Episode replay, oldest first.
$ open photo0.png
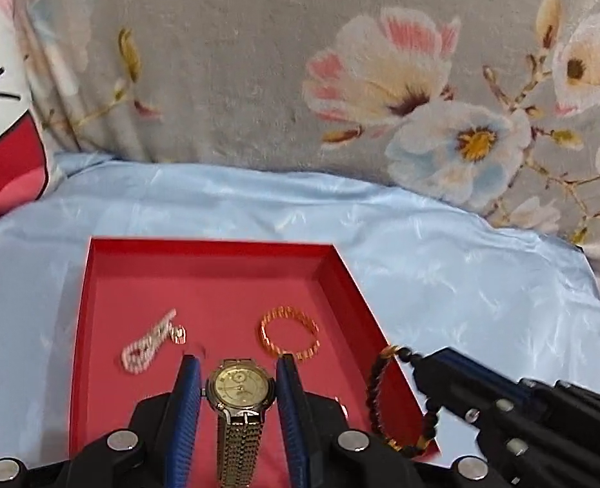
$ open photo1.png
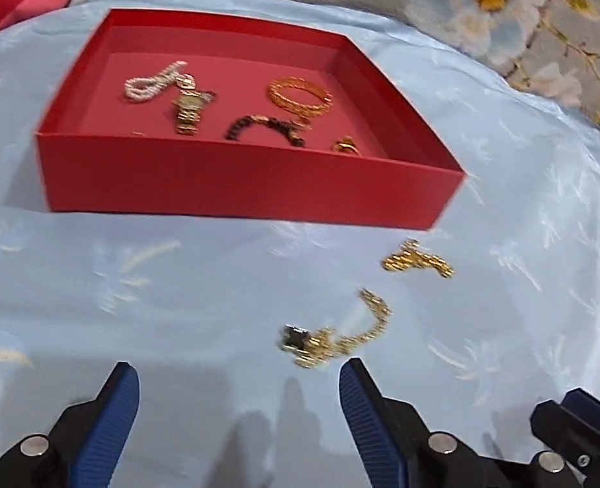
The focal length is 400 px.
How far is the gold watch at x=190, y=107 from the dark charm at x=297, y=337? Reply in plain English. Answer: It comes to 18.0 centimetres.
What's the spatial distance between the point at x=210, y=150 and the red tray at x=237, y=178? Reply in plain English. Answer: That's roughly 2.3 centimetres.
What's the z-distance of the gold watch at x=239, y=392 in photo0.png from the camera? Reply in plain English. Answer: Around 11.6 centimetres.
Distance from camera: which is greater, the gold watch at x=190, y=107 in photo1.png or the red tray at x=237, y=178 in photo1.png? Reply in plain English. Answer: The gold watch is the more distant one.
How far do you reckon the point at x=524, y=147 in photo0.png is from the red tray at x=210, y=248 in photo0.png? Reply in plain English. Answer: About 48.1 centimetres, straight-line.
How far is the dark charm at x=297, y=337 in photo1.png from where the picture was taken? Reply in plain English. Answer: Around 17.7 centimetres.
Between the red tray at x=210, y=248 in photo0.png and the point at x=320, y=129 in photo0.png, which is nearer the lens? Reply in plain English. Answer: That would be the red tray at x=210, y=248 in photo0.png.
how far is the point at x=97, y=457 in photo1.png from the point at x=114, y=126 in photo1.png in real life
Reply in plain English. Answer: The distance is about 23.2 centimetres.
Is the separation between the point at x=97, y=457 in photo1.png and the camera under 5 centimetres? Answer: no
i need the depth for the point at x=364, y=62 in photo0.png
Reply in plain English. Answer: That's 44.3 centimetres.
